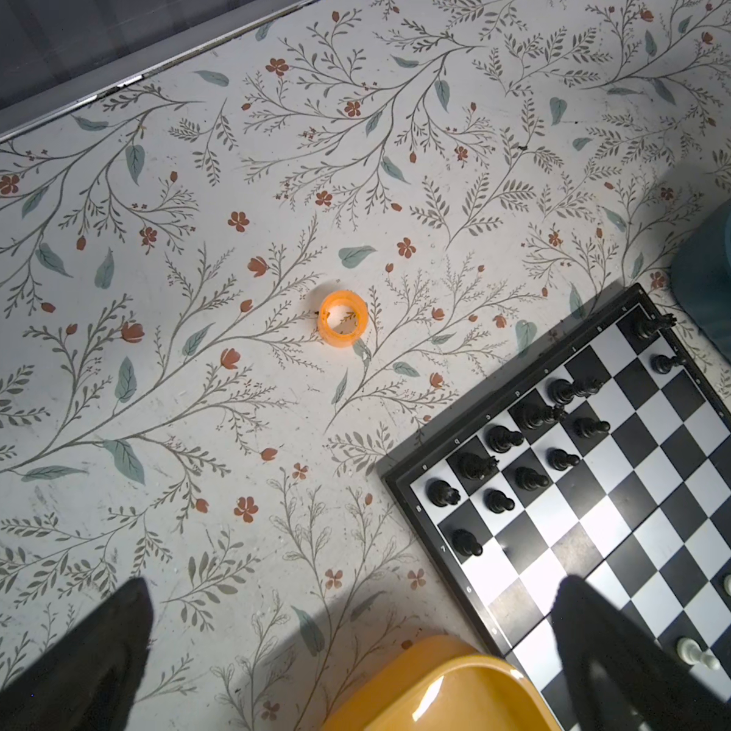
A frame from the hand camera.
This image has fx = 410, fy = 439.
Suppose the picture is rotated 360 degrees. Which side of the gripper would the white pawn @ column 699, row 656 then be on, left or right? right
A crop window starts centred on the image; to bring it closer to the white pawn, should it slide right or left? right
